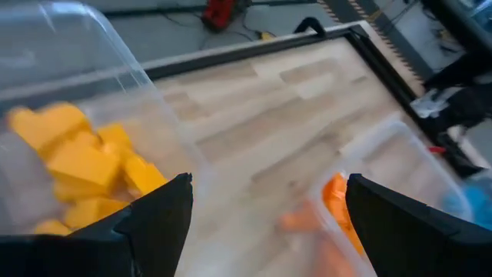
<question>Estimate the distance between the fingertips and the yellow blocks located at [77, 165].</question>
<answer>The yellow blocks located at [77, 165] is located 0.270 meters from the end effector's fingertips.</answer>
